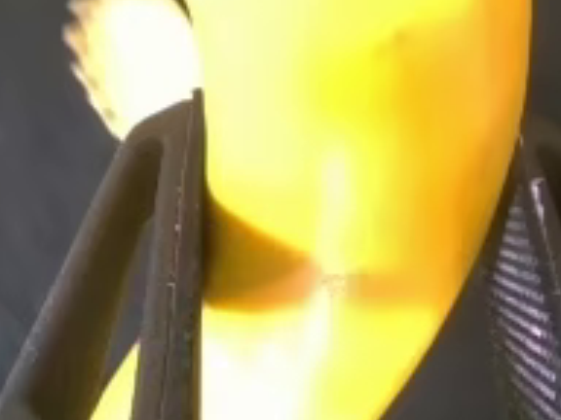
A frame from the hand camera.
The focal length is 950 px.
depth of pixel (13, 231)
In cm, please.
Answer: It's 34.1 centimeters away.
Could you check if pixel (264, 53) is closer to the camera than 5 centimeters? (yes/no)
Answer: No
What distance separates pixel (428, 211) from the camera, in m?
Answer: Looks like 0.103 meters.
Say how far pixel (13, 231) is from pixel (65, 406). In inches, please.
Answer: About 10.5 inches, straight-line.
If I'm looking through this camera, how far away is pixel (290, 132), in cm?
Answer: Around 9.9 centimeters.
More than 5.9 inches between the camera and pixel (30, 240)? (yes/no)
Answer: Yes
